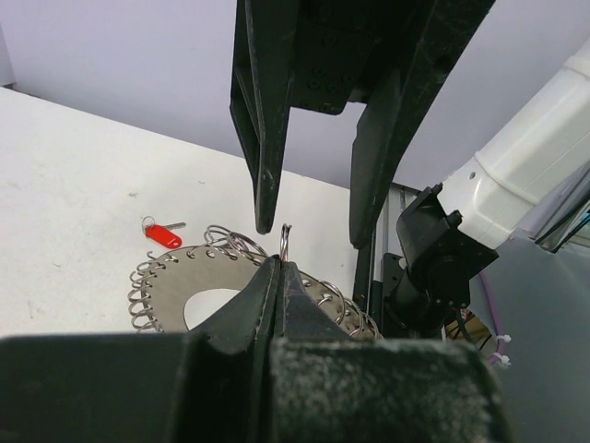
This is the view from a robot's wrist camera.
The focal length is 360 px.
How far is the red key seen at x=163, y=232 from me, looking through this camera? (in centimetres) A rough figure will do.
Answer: 44
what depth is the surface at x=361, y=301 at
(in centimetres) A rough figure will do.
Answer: 43
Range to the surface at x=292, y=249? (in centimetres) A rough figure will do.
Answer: 47
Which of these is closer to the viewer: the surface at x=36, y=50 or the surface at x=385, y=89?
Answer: surface at x=385, y=89
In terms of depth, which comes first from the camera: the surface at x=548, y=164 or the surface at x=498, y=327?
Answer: surface at x=548, y=164
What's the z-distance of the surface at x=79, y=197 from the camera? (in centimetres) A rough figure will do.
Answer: 46
